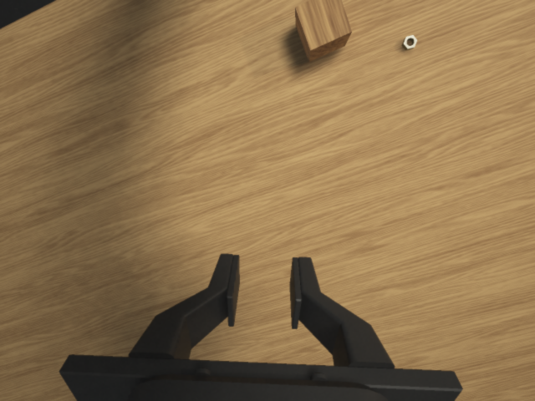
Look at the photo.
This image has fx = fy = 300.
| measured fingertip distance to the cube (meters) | 0.273 |
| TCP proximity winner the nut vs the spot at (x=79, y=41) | nut |
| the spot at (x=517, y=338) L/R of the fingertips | right |
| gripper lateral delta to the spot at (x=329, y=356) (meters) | 0.086 to the right |
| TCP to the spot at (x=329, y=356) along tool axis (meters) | 0.141 |
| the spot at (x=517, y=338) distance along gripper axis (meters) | 0.142 |
